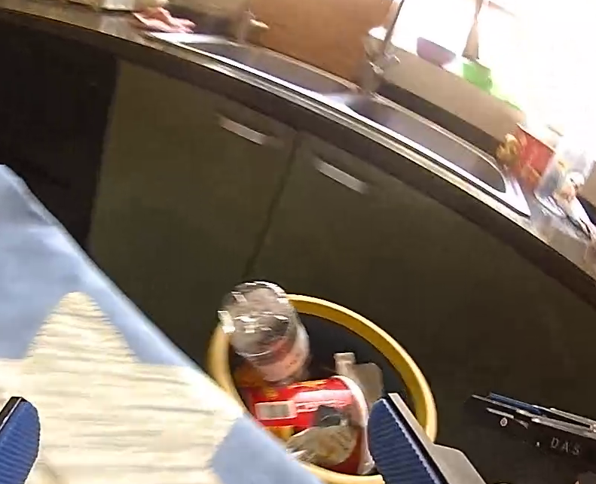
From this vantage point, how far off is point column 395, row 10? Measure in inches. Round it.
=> I'd say 39 in.
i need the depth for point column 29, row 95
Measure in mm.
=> It's roughly 939 mm from the lens.
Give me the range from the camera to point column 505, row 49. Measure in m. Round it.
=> 1.09 m or so.
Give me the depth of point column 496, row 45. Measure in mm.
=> Point column 496, row 45 sits about 1096 mm away.
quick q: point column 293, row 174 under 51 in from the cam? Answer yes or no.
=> yes
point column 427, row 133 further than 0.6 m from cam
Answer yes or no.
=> yes
